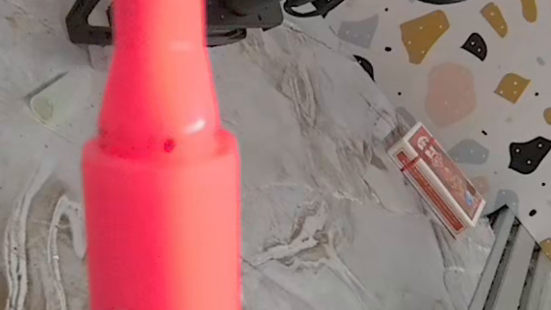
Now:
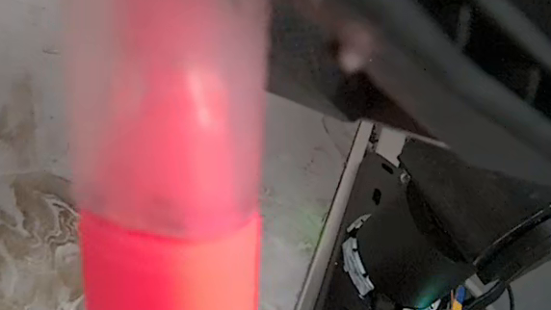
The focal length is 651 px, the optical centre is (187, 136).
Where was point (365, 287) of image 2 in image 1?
out of view
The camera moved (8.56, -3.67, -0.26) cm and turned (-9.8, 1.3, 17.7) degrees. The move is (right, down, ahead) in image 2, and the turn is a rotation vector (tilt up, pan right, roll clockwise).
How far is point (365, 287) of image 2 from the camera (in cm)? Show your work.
Match in image 1: out of view, so can't triangulate
Estimated depth ≈ 39.7 cm
